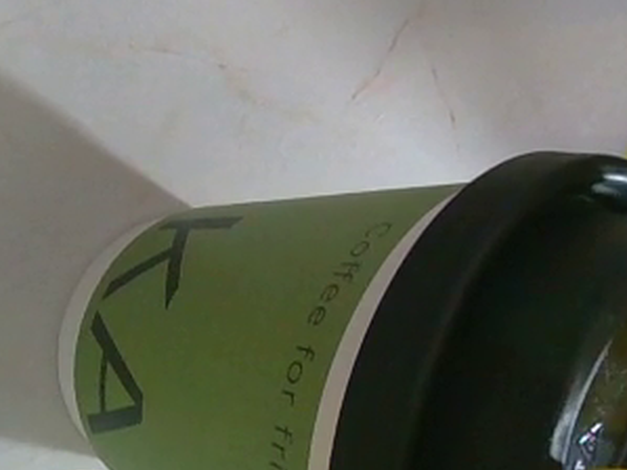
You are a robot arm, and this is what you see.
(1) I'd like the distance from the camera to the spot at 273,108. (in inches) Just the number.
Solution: 8.4
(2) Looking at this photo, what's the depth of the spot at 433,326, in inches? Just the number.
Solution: 3.8
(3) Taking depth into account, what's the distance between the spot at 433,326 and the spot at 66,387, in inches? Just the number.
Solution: 4.2
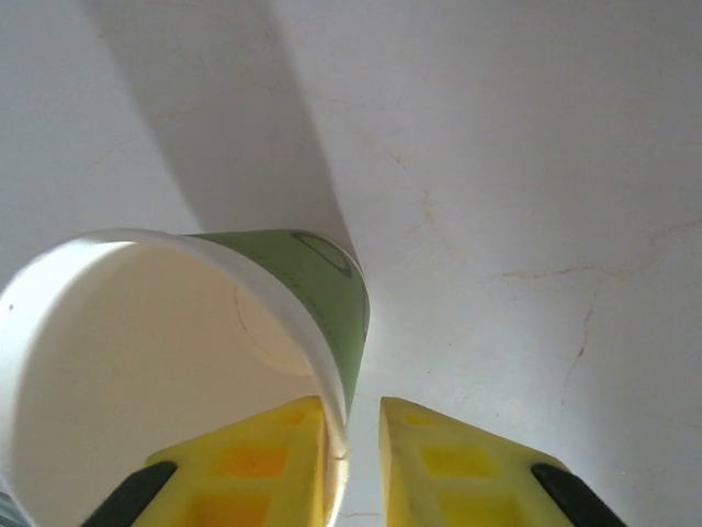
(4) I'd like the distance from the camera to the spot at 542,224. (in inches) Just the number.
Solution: 6.5
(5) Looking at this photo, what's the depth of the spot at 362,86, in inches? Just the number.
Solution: 6.8
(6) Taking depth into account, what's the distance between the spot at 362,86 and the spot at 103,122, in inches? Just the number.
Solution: 5.0
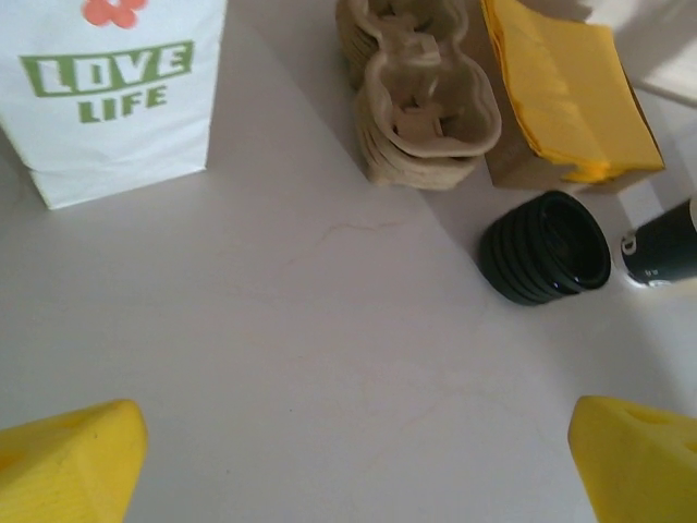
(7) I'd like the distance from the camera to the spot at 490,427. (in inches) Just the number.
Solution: 13.8
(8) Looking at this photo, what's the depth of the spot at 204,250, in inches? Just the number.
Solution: 12.4
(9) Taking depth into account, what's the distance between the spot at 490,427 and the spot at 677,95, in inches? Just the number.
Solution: 27.1
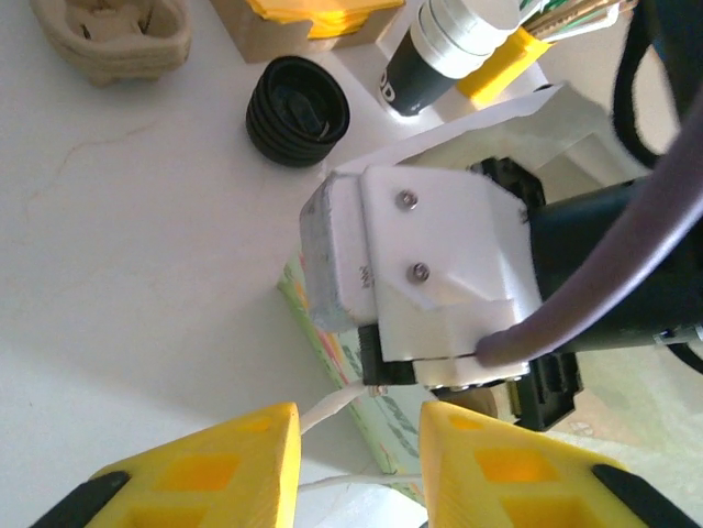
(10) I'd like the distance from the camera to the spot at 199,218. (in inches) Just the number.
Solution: 14.8
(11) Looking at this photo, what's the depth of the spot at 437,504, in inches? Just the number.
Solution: 3.0
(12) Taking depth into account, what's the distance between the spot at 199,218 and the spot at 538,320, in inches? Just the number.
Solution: 13.7
